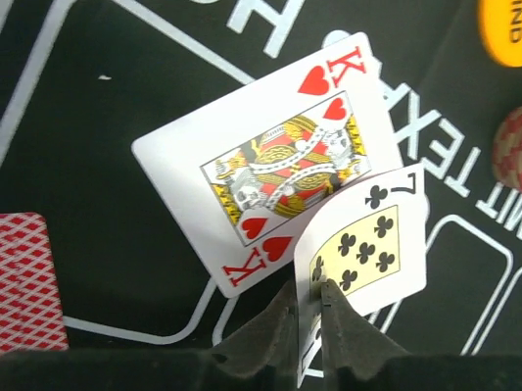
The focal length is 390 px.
Exercise: find the lateral displacement from the fingertips to the red-backed card @ 31,315.
A) left 8.2 centimeters
B) right 8.2 centimeters
A
